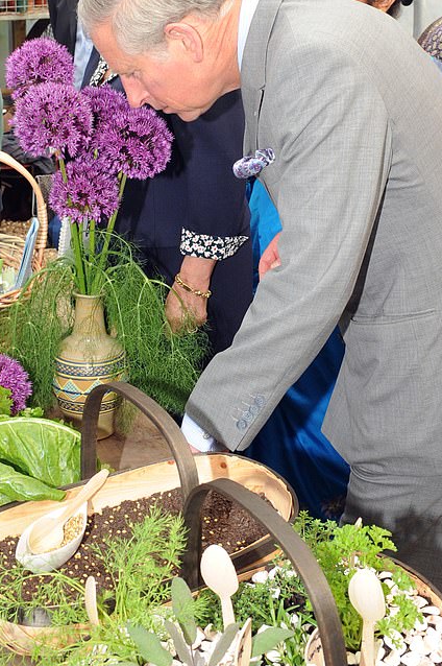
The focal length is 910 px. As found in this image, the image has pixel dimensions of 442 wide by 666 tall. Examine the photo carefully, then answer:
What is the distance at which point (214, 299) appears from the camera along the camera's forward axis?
210 centimetres

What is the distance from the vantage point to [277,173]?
1.33m

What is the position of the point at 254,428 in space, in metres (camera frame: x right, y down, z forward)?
(0.05, 0.14, 1.32)

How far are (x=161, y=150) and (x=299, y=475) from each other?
3.45 ft

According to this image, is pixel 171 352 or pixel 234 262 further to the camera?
pixel 234 262

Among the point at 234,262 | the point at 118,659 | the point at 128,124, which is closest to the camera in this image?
the point at 118,659

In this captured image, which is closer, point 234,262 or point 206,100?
point 206,100

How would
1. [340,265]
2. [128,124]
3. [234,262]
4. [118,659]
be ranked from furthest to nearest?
[234,262]
[128,124]
[340,265]
[118,659]

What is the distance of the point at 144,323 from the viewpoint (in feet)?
5.48

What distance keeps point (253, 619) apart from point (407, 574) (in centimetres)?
19

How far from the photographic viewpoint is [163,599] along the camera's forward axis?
1032 mm

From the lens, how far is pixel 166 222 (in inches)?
80.8

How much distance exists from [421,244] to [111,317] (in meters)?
0.59

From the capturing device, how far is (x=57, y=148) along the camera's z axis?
1501 millimetres

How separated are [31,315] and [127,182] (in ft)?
1.71

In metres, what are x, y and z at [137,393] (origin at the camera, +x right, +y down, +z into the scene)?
(-0.10, 0.08, 1.14)

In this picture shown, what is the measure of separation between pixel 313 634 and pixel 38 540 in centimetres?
39

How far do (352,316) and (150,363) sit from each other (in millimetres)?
398

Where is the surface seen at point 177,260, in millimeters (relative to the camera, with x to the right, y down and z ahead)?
(-100, -167, 2109)

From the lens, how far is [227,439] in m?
1.32

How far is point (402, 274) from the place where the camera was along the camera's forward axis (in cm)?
141

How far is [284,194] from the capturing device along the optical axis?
4.12ft

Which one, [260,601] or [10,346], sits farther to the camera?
[10,346]
